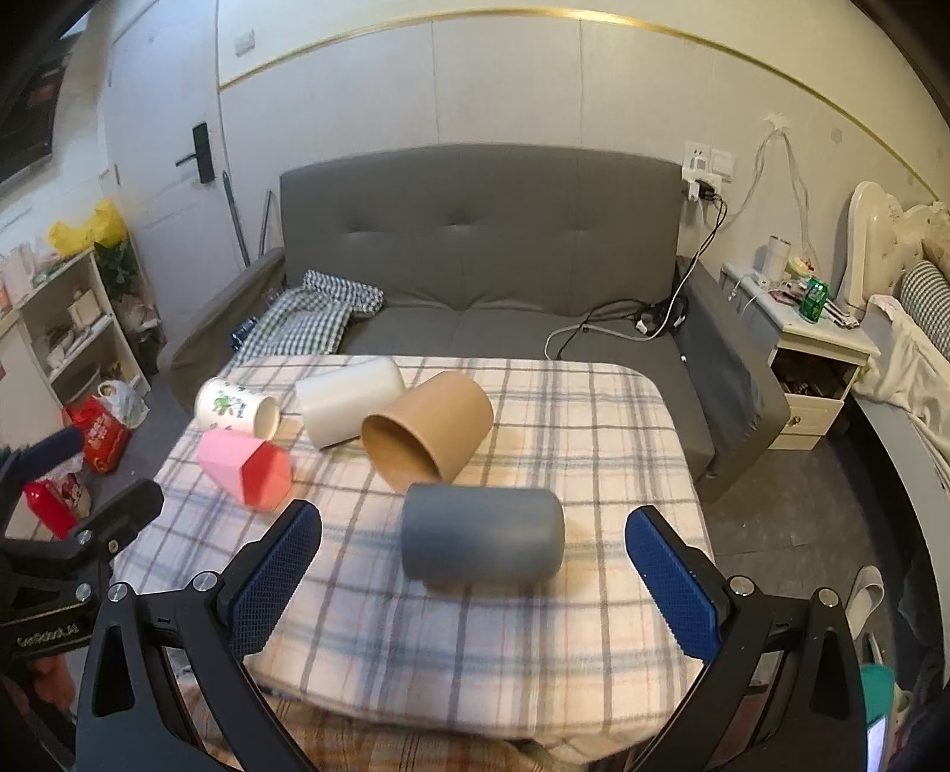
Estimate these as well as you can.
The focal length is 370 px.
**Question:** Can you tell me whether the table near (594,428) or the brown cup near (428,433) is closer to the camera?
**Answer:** the brown cup

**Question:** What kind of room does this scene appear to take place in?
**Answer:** It looks like a lived-in room in a home, with seating and a bed.

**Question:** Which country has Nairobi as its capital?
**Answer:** Kenya

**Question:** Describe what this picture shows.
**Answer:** A black gripper with blue pads reaches toward a cloth-covered table holding several containers lying on their sides, with a grey sofa behind it.

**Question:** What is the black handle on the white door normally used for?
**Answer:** It is used to open and close the door.

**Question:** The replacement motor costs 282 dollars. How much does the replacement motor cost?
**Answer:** The replacement motor costs 282 dollars.

